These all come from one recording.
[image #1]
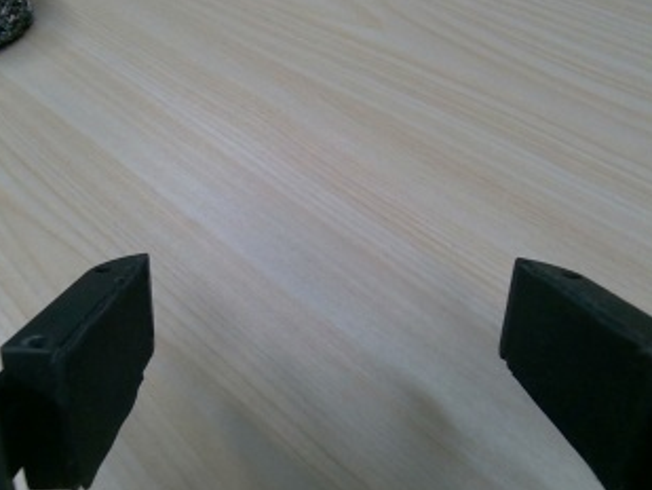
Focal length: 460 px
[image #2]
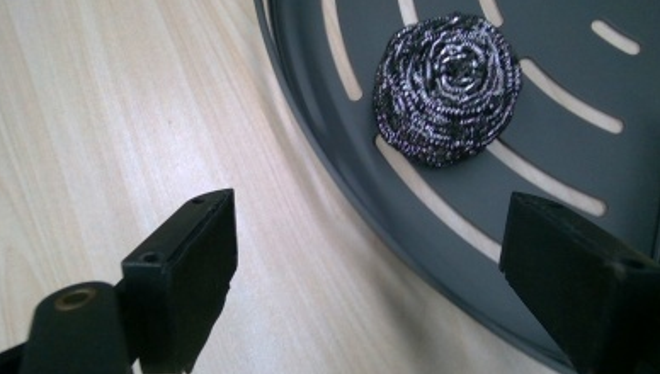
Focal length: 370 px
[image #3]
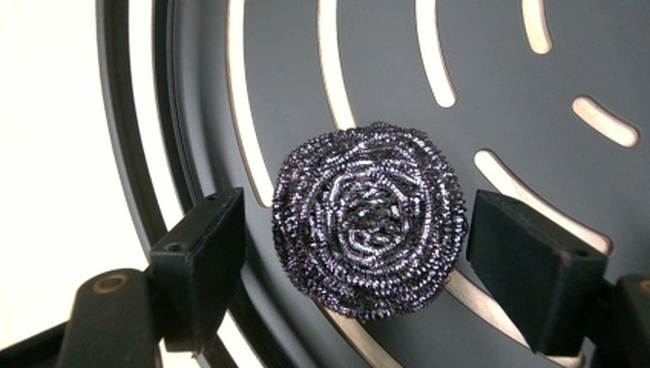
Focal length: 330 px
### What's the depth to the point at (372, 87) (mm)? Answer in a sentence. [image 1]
Seen from the camera, the point at (372, 87) lies at a depth of 184 millimetres.

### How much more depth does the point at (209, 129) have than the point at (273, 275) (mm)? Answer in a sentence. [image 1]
How much farther the point at (209, 129) is than the point at (273, 275) from the camera: 30 millimetres.

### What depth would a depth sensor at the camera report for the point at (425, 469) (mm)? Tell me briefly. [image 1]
The depth of the point at (425, 469) is 114 millimetres.

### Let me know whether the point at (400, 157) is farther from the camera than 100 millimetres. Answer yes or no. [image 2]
yes

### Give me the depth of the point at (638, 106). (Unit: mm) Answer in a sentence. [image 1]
The photo places the point at (638, 106) at a depth of 186 millimetres.

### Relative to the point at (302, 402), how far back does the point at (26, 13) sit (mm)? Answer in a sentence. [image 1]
From the viewpoint, the point at (26, 13) is farther than the point at (302, 402) by approximately 68 millimetres.

